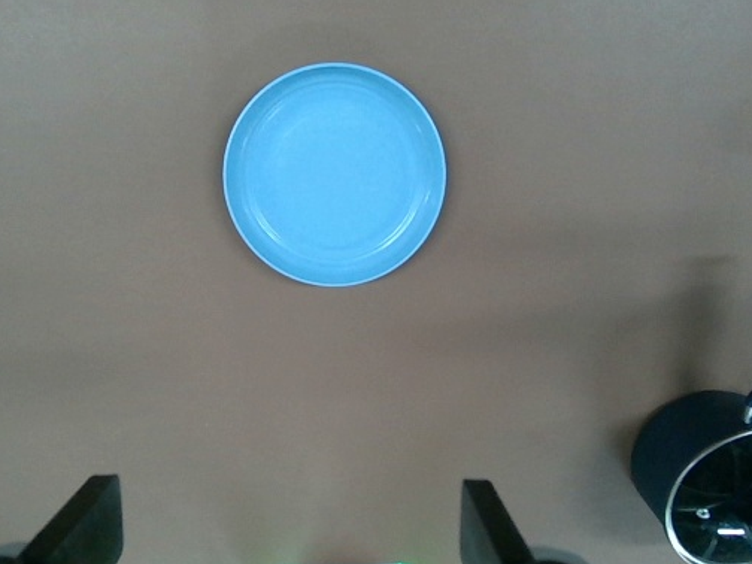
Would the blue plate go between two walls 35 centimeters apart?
yes
